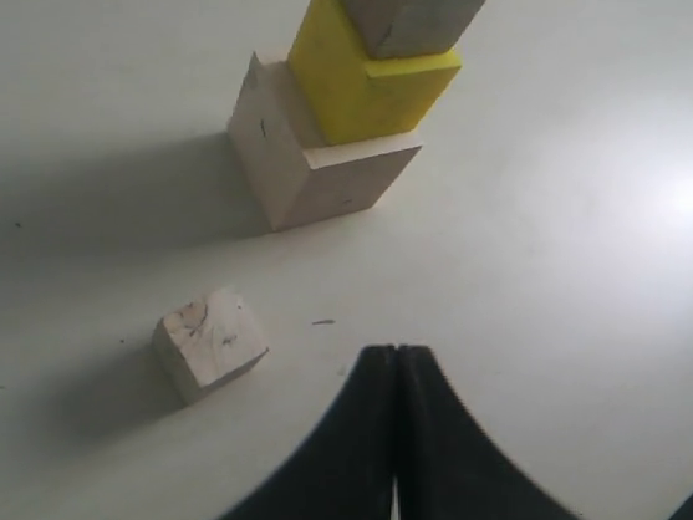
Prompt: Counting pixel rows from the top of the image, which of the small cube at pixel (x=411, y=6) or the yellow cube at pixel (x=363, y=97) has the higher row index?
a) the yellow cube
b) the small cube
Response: a)

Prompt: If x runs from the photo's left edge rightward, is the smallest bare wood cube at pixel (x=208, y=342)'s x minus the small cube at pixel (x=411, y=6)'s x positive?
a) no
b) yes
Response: a)

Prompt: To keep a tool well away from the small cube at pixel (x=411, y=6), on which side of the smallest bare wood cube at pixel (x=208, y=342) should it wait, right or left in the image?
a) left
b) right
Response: a)

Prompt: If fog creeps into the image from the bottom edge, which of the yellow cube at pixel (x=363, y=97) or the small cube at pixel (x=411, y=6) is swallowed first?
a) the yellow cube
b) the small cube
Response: a)

